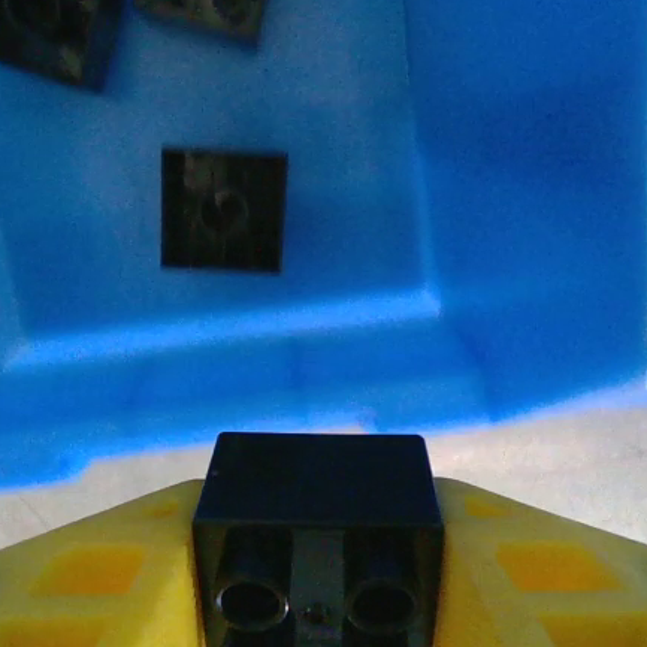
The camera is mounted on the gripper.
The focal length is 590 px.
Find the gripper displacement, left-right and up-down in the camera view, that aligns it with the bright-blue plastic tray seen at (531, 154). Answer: The horizontal and vertical correction to target the bright-blue plastic tray seen at (531, 154) is 3.8cm to the right and 4.8cm up.
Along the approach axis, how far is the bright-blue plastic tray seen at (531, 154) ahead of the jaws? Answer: The gripper's remaining advance to be level with the bright-blue plastic tray seen at (531, 154) is 3.6cm.
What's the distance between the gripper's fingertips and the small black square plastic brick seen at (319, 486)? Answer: Distance from the fingertips to the small black square plastic brick seen at (319, 486): 1.7cm.
